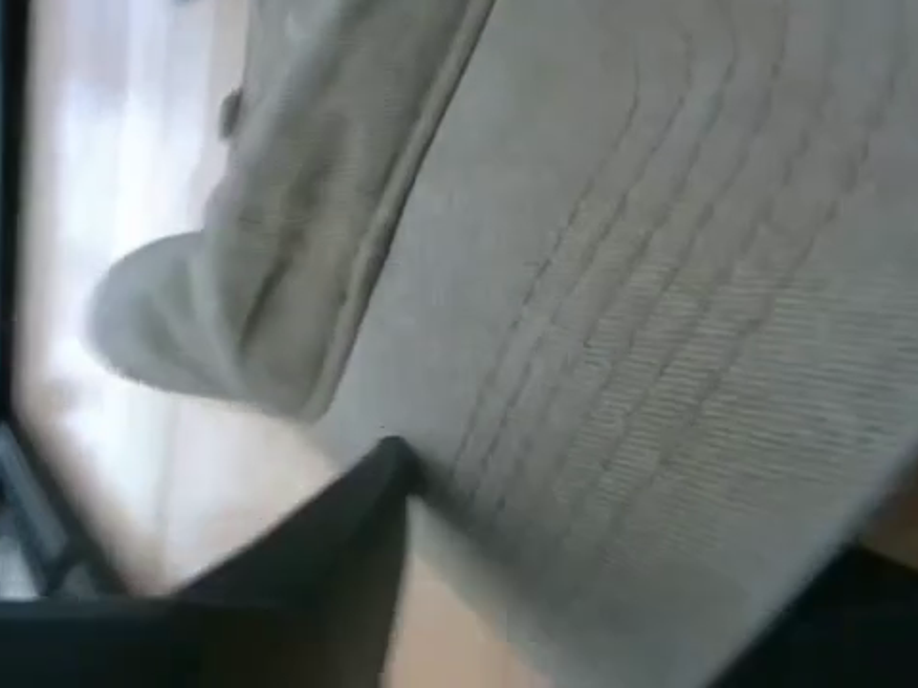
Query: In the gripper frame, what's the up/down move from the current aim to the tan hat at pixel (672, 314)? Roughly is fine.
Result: Moving 3 cm up aligns it.
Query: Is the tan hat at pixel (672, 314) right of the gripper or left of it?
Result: Right for the tan hat at pixel (672, 314).
